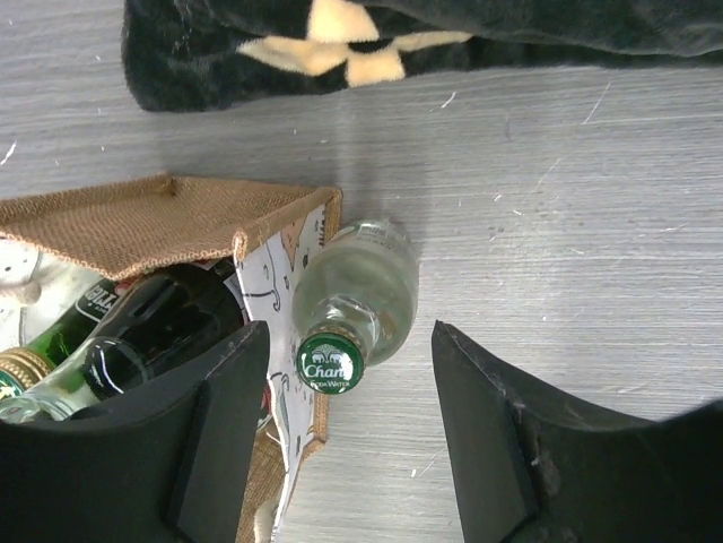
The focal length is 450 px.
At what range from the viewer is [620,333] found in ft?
1.049

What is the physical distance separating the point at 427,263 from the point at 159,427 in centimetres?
27.2

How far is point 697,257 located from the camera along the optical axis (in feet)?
0.974

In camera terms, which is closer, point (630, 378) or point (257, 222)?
point (257, 222)

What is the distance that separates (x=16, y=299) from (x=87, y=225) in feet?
0.164

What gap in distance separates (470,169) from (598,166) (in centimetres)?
8.2

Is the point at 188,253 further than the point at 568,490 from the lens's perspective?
Yes

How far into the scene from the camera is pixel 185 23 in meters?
0.292

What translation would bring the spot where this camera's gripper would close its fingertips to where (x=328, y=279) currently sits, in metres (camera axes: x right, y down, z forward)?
(-0.011, -0.016, 0.058)

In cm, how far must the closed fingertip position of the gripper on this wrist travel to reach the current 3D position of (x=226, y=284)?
7.1

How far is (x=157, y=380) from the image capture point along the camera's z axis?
0.304 ft

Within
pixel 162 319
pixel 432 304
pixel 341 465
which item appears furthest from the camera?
pixel 341 465

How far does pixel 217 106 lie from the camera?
0.989 feet

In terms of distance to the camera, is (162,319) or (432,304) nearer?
(162,319)

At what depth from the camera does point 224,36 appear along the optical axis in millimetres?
286

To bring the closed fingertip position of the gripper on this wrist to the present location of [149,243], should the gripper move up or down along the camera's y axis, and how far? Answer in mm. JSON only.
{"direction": "up", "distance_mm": 35}

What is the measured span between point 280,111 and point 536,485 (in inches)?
11.63

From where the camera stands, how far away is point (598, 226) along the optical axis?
0.987ft

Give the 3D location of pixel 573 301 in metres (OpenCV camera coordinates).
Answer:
(0.157, 0.018, 0.318)

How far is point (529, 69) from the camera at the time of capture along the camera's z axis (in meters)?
0.279

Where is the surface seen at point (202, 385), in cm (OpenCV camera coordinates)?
(-3.1, 2.2, 9.0)

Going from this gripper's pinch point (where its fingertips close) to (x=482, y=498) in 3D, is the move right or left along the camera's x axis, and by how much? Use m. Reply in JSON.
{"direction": "right", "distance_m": 0.028}

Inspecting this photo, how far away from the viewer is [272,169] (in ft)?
1.054

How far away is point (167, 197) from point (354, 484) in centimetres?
28.6

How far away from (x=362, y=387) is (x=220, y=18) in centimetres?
27.8

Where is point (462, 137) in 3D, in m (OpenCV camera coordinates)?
(0.072, -0.093, 0.297)

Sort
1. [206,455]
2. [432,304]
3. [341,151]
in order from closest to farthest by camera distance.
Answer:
[206,455] → [341,151] → [432,304]
